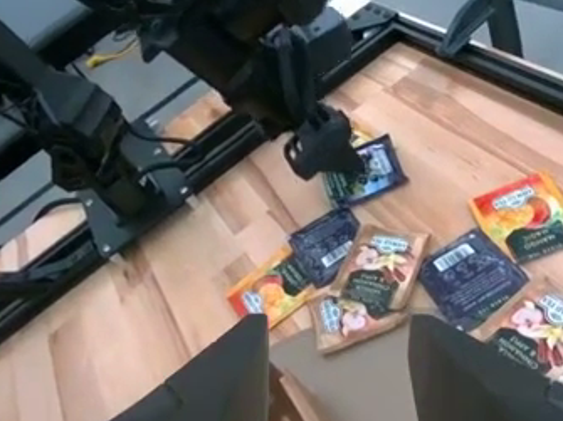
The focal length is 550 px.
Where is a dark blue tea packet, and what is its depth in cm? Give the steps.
Position in the image: (471, 277)
Endpoints: (437, 304), (501, 250)
Apparent size = sqrt((501 - 437)^2 + (304 - 250)^2) = 84 px
True size: about 6.4 cm
Distance from the camera = focal length * true size / apparent size = 550 * 6.4 / 84 = 41.9 cm
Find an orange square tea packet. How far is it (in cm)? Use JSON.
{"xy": [526, 217], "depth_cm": 42.2}
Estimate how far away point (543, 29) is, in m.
1.839
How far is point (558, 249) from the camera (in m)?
0.396
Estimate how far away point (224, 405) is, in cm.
6.6
